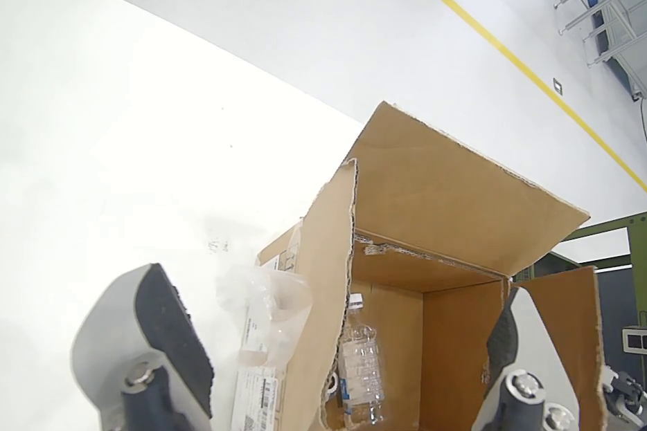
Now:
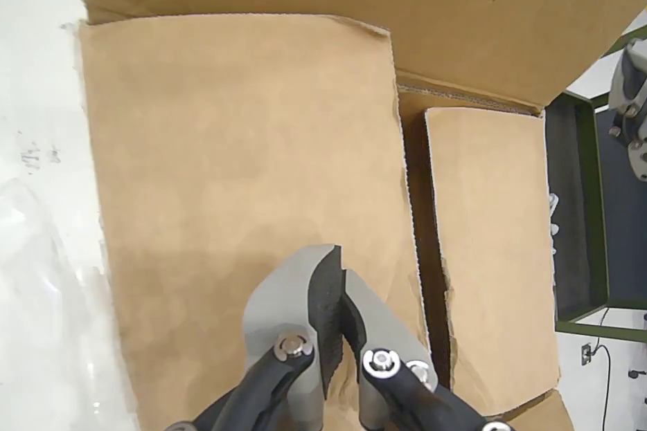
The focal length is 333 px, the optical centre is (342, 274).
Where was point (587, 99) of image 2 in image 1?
[576, 263]
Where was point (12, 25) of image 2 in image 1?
[222, 173]
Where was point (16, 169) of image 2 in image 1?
[204, 250]
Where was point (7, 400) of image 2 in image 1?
hidden
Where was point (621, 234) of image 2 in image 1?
hidden
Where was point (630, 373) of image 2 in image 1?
out of view
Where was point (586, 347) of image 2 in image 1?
out of view
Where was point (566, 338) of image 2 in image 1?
out of view
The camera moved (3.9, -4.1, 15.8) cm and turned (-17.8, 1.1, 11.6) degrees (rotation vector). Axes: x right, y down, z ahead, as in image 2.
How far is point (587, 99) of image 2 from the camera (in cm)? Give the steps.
In image 1: (576, 263)
Lens distortion: too large to triangulate
Depth ~ 95.5 cm
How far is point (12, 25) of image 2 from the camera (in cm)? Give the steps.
In image 1: (222, 173)
Lens distortion: too large to triangulate
Depth ~ 21.3 cm
